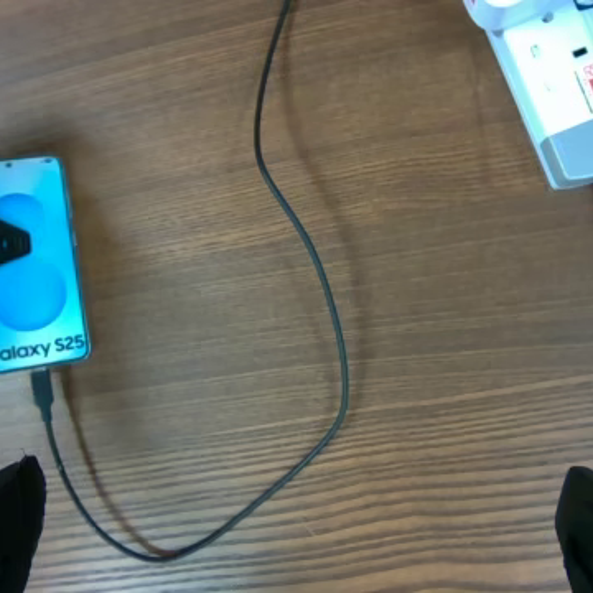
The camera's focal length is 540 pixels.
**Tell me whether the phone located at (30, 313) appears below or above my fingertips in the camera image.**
above

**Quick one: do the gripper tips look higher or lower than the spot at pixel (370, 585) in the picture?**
higher

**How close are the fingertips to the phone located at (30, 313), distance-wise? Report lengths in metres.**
0.316 meters

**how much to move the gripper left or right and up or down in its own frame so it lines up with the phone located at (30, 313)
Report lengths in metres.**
left: 0.182 meters and down: 0.087 meters

